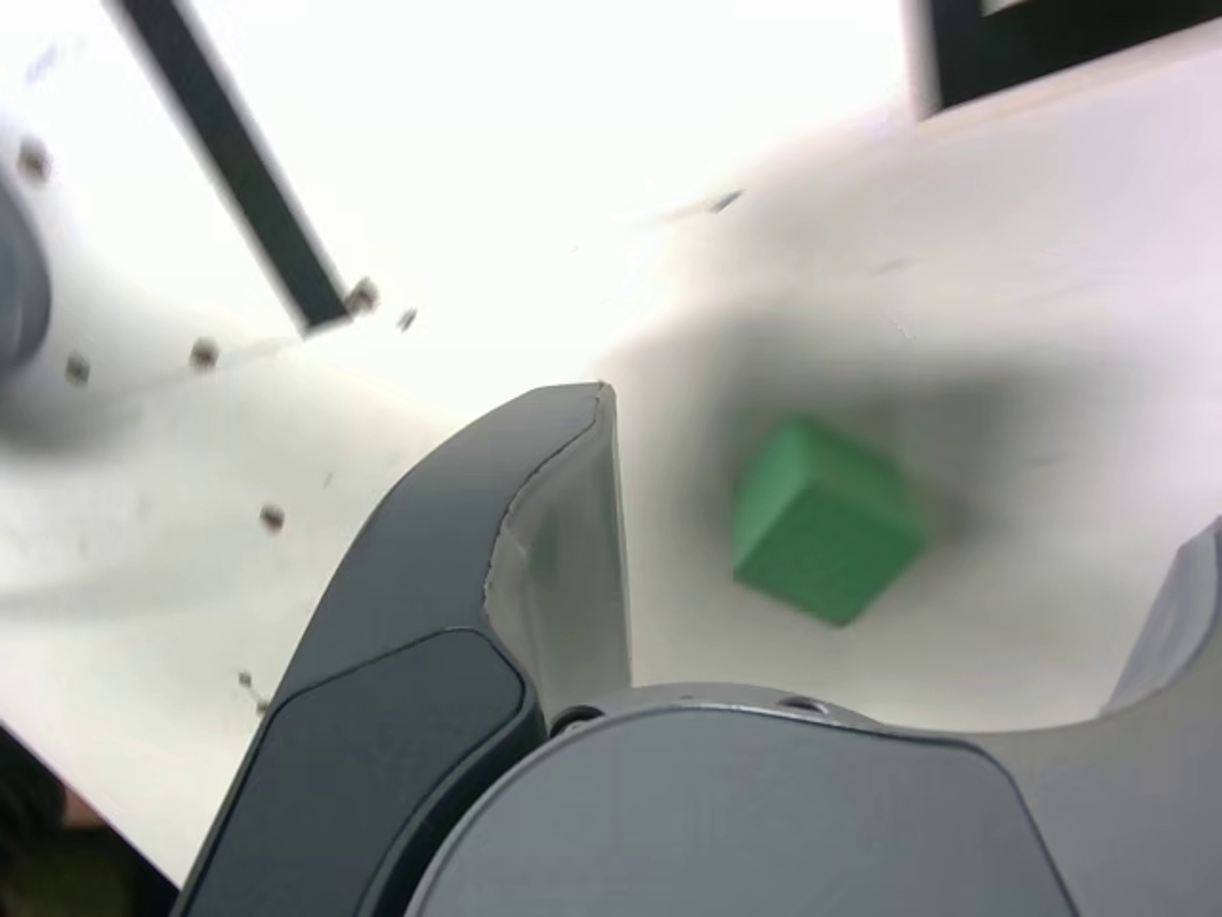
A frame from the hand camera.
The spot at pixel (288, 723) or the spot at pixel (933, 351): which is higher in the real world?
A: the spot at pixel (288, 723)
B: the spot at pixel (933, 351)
A: the spot at pixel (288, 723)
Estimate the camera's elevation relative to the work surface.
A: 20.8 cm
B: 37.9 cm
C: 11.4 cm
A: 20.8 cm
